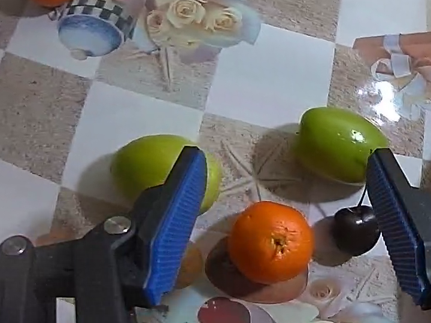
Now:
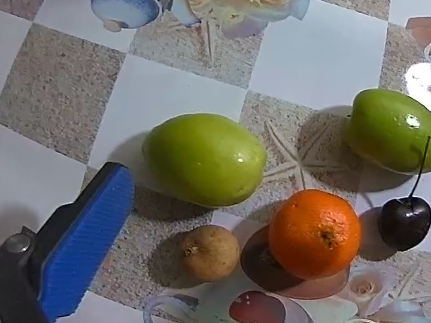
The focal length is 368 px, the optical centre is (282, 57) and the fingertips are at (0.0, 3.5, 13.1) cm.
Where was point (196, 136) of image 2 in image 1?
[158, 155]
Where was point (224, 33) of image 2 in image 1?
[182, 59]
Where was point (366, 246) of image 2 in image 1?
[321, 252]
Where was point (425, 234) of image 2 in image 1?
[377, 240]
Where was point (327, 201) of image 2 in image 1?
[279, 211]
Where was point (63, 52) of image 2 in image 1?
[35, 80]
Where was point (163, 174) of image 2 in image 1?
[130, 192]
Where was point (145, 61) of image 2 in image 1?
[109, 87]
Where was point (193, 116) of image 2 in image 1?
[155, 137]
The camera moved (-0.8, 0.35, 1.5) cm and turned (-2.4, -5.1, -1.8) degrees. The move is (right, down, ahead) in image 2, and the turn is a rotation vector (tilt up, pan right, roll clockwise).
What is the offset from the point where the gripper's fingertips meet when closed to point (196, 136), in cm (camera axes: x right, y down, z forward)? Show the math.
In image 1: (158, 155)
Lens distortion: too large to triangulate
Depth by eye ≈ 13.7 cm
Right of the camera = (x − centre x) × depth ÷ focal length = (196 − 282) × 13.7 ÷ 368 = -3.2 cm
Down from the camera = (y − centre y) × depth ÷ focal length = (136 − 57) × 13.7 ÷ 368 = 2.9 cm
From the fingertips = (right, down, depth) − fingertips = (-3.2, 2.9, 13.7) − (0.0, 3.5, 13.1) = (-3.2, -0.6, 0.6) cm
Between the fingers? maybe
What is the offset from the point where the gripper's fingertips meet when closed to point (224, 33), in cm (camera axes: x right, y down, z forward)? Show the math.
In image 1: (182, 59)
Lens distortion: small
Without the rotation = (182, 59) rotated by (2.4, 5.1, 1.8) degrees = (217, 41)
Parallax in y = 41 − 33 = 8 px, too small to triangulate
Depth by eye ≈ 18.9 cm
Right of the camera = (x − centre x) × depth ÷ focal length = (224 − 282) × 18.9 ÷ 368 = -3.0 cm
Down from the camera = (y − centre y) × depth ÷ focal length = (33 − 57) × 18.9 ÷ 368 = -1.2 cm
From the fingertips = (right, down, depth) − fingertips = (-3.0, -1.2, 18.9) − (0.0, 3.5, 13.1) = (-3.0, -4.7, 5.8) cm
Between the fingers? no
